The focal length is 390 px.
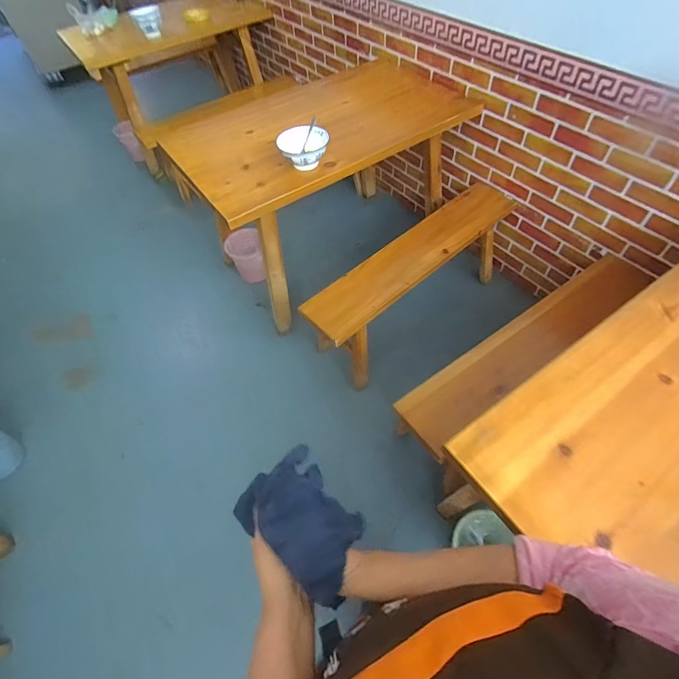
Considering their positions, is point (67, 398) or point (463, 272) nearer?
point (67, 398)

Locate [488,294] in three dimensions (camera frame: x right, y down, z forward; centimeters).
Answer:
(76.8, -23.2, 201.6)

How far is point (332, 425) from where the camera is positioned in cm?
193.9

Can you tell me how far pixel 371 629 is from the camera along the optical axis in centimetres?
35.8

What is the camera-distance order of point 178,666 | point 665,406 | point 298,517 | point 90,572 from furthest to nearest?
1. point 90,572
2. point 178,666
3. point 665,406
4. point 298,517

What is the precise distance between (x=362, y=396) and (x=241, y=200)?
3.316 feet

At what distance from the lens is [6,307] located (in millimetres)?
1994

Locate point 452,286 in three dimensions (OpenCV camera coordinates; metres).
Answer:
(0.601, -0.281, 2.083)

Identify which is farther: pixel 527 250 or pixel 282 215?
pixel 282 215

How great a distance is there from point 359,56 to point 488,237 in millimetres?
1123

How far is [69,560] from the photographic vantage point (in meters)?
1.417

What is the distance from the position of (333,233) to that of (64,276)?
1.548 metres

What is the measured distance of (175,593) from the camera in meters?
1.358

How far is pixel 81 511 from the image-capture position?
1.540m

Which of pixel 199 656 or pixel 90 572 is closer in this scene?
pixel 199 656

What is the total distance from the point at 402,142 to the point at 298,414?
134.4 cm

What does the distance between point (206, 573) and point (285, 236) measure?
5.246 feet

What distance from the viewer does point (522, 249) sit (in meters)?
1.777

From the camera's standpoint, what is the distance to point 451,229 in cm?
160.1

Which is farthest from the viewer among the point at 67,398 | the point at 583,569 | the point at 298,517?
the point at 67,398

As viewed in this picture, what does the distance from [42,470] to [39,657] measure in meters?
0.622

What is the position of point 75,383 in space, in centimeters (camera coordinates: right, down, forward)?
(-119.7, 19.8, 177.4)

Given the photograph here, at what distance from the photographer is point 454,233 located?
1592 mm
